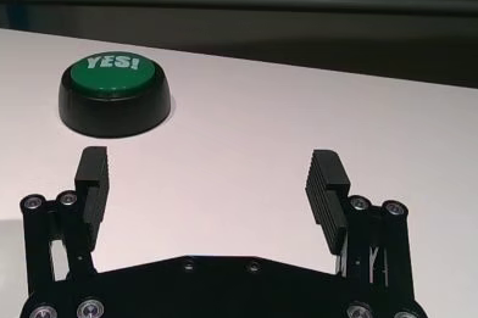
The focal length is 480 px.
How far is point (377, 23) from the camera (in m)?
0.916
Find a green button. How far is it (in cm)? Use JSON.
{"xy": [105, 73], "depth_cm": 35.7}
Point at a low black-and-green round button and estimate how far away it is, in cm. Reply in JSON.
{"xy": [114, 96], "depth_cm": 34.0}
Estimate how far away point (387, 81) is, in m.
0.419
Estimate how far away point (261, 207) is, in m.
0.287
